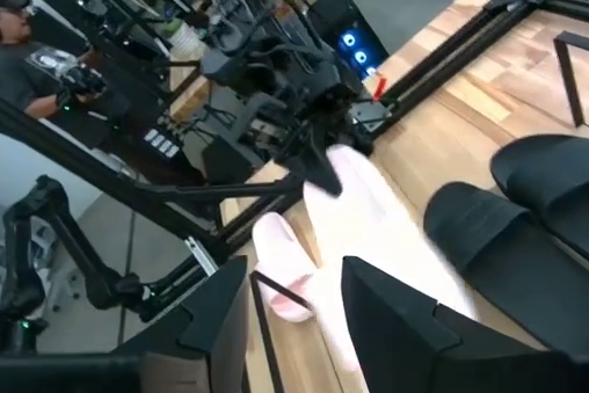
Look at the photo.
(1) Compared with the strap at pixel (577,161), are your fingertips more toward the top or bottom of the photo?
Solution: bottom
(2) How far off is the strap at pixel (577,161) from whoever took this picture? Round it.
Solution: 35 cm
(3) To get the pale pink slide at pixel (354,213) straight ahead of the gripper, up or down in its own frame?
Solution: down
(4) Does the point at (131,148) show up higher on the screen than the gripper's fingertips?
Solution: yes
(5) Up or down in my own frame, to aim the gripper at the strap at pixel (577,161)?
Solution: down
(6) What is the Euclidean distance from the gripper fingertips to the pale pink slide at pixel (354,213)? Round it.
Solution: 23 cm
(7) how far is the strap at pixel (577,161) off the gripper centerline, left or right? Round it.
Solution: right by 28 cm
